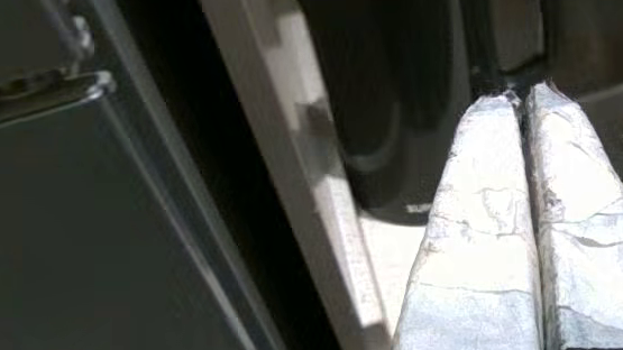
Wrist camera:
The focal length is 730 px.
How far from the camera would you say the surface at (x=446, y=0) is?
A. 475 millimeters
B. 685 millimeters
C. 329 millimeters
A. 475 millimeters
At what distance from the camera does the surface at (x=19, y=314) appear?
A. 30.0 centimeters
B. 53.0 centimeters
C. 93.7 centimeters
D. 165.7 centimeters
A. 30.0 centimeters
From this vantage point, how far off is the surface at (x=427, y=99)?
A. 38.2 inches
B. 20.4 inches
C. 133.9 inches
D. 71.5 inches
B. 20.4 inches
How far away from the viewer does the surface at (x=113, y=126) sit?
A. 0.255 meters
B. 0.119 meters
A. 0.255 meters
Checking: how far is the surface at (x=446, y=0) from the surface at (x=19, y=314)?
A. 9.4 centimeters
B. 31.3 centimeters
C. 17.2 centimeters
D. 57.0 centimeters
B. 31.3 centimeters
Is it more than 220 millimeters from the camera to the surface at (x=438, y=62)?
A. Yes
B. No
A. Yes
